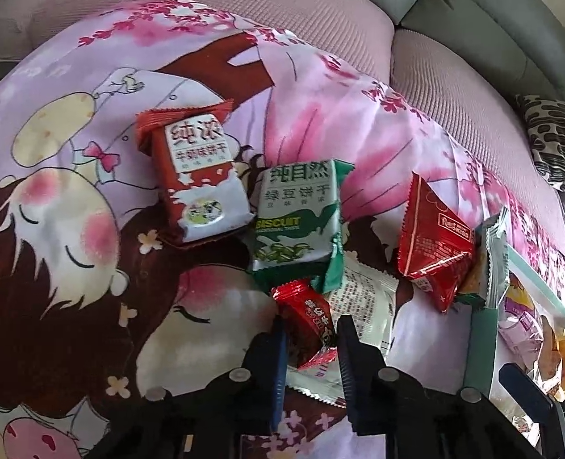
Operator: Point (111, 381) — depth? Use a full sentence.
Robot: Point (111, 381) appears at a camera distance of 3.9 inches.
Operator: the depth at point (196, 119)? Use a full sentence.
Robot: Point (196, 119) has a depth from the camera of 5.3 inches.
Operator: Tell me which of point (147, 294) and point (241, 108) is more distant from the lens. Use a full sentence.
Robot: Ranking point (147, 294) and point (241, 108) by depth, the farther comes out as point (241, 108).
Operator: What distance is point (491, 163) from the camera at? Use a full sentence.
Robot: In this image, the depth of point (491, 163) is roughly 12.8 inches.
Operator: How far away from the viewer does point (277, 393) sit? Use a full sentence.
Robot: The depth of point (277, 393) is 2.8 inches.
